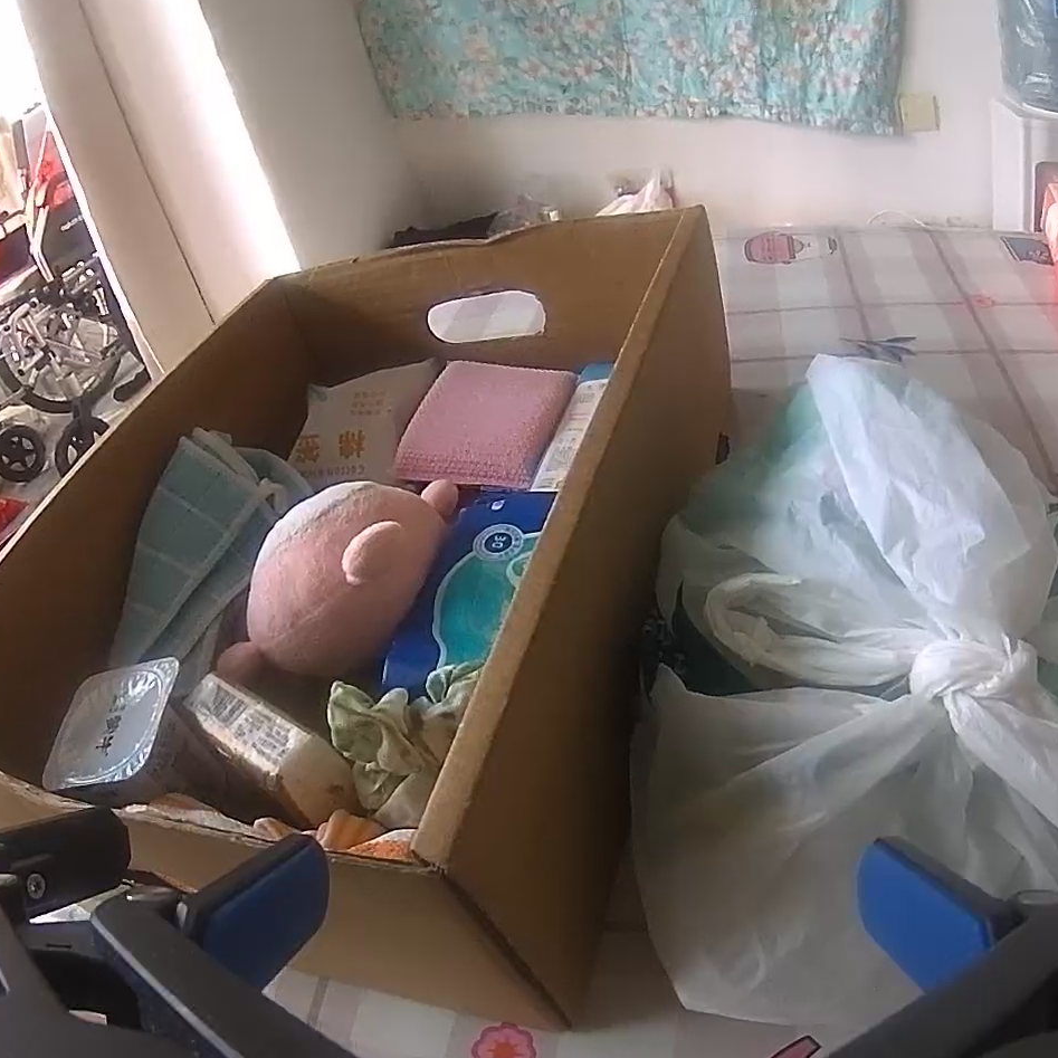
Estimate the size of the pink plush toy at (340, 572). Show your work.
Real size: about 8.7 cm
Endpoints: (299, 674), (377, 483)
Size in pixels = sqrt((377 - 299)^2 + (674 - 483)^2) = 206 px
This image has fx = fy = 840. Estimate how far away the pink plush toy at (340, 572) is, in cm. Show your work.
Depth = focal length * real size / size in pixels = 840 * 8.7 / 206 = 35.5 cm
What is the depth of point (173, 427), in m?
0.42
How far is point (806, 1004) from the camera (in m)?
0.21
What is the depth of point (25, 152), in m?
1.69
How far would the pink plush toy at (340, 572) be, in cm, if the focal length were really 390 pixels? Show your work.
Depth = focal length * real size / size in pixels = 390 * 8.7 / 206 = 16.5 cm
